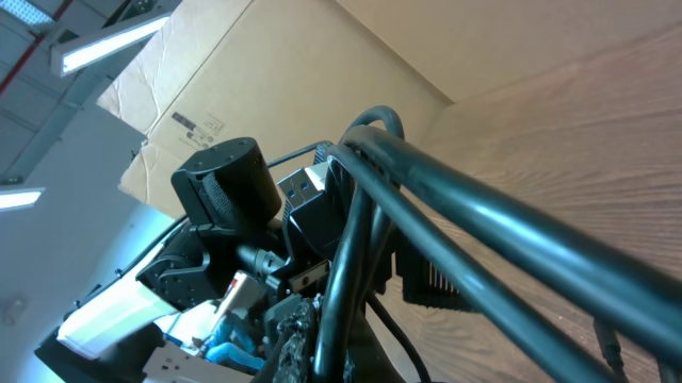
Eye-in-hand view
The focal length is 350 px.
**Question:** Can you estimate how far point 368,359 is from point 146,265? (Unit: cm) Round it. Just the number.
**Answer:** 31

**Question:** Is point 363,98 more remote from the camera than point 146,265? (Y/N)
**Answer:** Y

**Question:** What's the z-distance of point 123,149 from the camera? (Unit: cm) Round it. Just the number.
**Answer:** 310

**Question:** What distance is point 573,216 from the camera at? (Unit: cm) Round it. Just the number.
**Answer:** 46

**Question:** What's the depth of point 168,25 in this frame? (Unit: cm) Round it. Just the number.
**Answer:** 94

